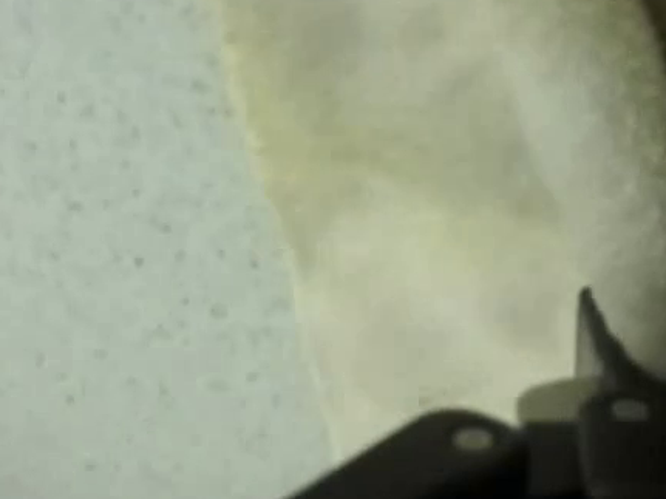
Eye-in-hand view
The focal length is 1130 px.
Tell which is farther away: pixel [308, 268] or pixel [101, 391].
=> pixel [101, 391]
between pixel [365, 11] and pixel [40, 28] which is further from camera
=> pixel [40, 28]
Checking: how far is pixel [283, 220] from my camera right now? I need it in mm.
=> 196
